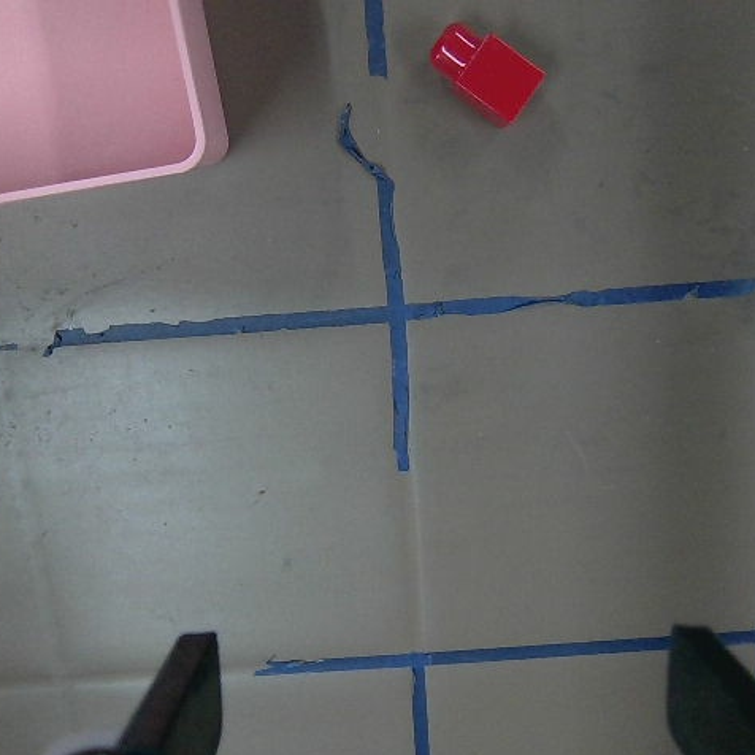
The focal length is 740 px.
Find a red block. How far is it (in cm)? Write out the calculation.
Pixel: (486, 70)
Opposite edges: (439, 37), (527, 103)
Size in pixels = sqrt((527 - 439)^2 + (103 - 37)^2) = 110 px
Physical size ≈ 5.8 cm
Depth = focal length * physical size / size in pixels = 740 * 5.8 / 110 = 39.0 cm
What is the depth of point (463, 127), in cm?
42.1
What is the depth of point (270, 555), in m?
0.485
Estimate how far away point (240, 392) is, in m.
0.458
